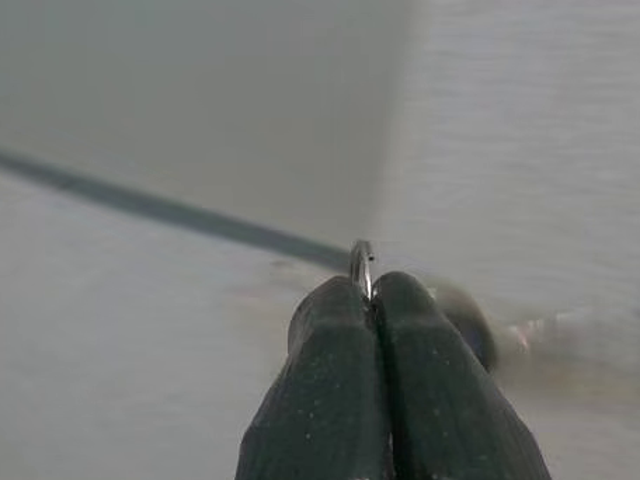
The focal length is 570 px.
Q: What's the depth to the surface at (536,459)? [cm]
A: Roughly 6.3 cm
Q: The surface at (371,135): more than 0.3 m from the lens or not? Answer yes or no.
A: No
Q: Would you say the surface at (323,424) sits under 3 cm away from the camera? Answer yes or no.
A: No
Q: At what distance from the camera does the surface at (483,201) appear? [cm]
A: Roughly 18.1 cm
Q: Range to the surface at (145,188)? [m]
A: Roughly 0.231 m
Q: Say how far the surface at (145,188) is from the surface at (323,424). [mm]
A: Roughly 189 mm
